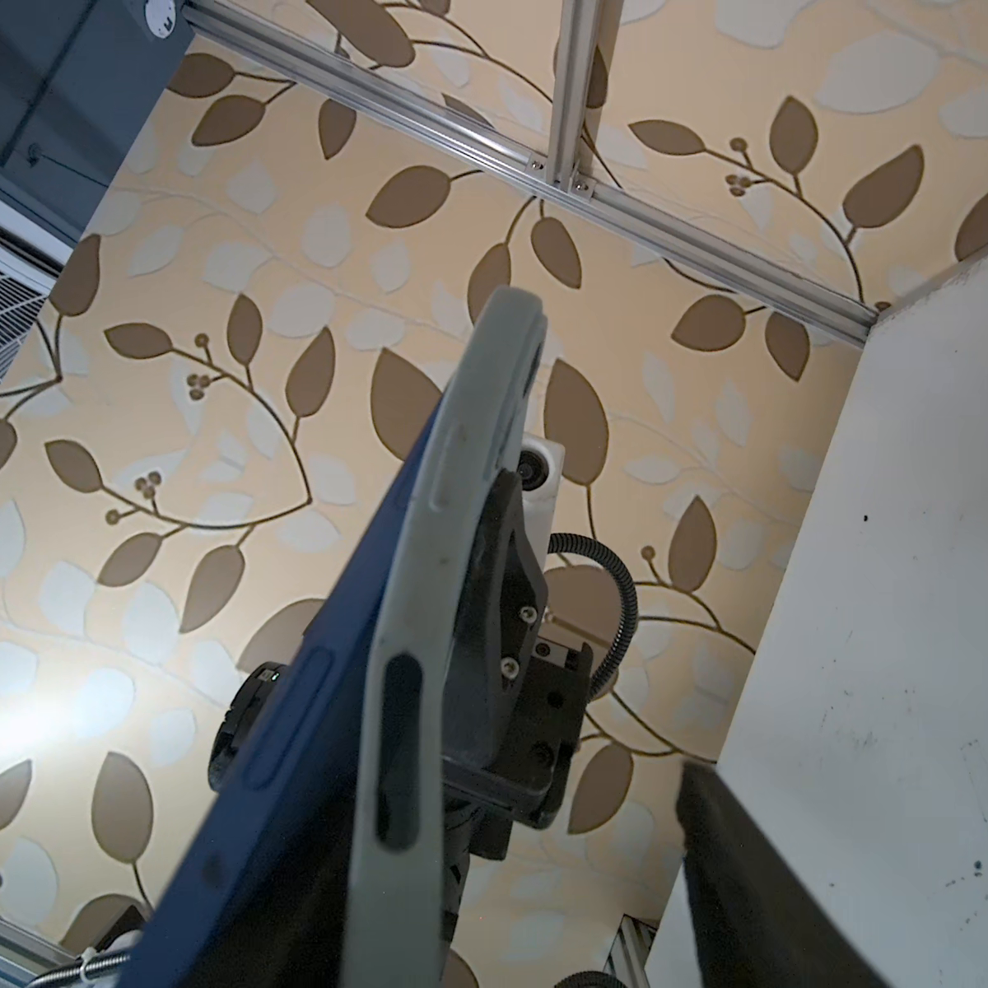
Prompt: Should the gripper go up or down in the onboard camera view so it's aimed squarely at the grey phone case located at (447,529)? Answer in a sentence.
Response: I'd say up.

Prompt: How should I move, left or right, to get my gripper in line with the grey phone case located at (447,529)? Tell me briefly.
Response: Looks like left.

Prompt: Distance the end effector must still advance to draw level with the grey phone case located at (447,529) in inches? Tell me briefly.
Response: Roughly 0.4 inches ahead of the tips.

